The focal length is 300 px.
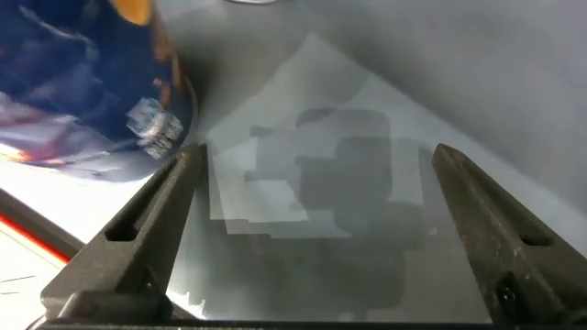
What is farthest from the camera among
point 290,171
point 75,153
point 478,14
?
point 478,14

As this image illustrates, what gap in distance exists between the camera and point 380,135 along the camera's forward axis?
5.96 inches

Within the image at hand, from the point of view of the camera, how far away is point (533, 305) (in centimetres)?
6.8

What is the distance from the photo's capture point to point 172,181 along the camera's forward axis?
0.314 feet

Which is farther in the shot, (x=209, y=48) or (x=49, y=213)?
(x=209, y=48)

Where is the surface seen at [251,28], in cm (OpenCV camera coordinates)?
(-2.0, -7.0, 15.3)

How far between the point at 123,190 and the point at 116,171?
25mm

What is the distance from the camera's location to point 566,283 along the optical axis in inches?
2.56

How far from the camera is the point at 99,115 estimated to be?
76 millimetres

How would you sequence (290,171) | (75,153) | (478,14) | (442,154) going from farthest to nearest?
(478,14)
(290,171)
(442,154)
(75,153)

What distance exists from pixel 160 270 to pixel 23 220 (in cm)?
7.5

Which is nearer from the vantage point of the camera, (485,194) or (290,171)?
(485,194)

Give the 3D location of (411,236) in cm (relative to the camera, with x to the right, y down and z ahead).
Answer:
(5.7, 3.4, 14.2)

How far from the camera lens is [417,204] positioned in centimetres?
14.6

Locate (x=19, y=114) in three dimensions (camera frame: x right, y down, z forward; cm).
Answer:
(-5.8, -1.1, 6.4)

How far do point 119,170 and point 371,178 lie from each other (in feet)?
0.350

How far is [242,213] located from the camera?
0.131m

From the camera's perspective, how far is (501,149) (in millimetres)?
163

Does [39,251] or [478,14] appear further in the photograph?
[478,14]

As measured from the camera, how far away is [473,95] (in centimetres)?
16.8

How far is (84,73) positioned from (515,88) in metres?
0.209

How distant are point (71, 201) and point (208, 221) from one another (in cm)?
5.5

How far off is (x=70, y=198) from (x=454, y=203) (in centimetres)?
14.7
